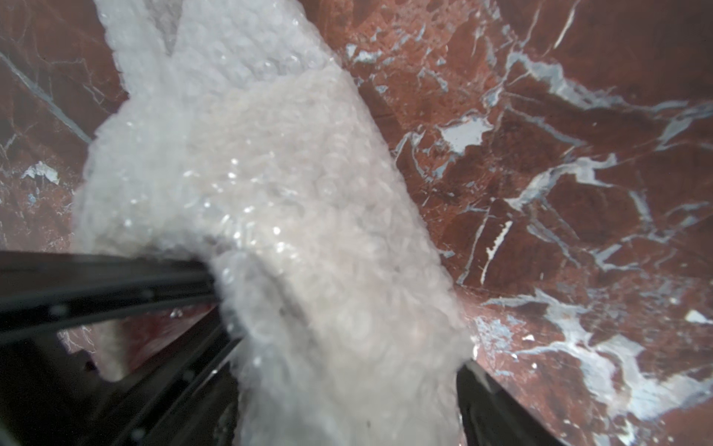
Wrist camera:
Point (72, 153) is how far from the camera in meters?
0.21 m.
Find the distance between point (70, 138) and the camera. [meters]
0.21 m.
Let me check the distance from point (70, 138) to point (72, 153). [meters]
0.01 m.
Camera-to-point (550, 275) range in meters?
0.12 m.
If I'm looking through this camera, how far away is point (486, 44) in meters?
0.11 m.
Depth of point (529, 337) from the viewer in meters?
0.12 m.
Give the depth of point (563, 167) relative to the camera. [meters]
0.11 m.
